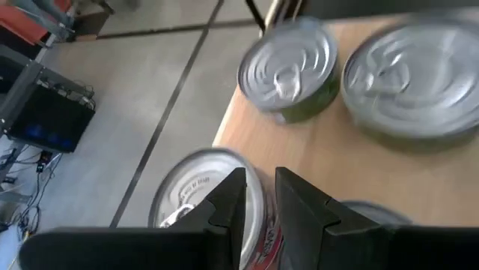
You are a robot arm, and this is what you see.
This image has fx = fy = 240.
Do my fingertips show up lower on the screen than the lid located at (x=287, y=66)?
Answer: yes
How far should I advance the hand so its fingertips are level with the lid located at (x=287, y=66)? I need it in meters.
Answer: 0.108 m
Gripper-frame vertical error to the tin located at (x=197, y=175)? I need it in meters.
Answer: down: 0.022 m
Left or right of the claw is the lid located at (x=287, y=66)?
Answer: right
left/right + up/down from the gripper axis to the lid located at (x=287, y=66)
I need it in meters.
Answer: right: 0.027 m and up: 0.042 m
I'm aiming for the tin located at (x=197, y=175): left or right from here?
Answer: left
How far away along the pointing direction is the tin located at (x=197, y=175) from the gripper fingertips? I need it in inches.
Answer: 1.8 in
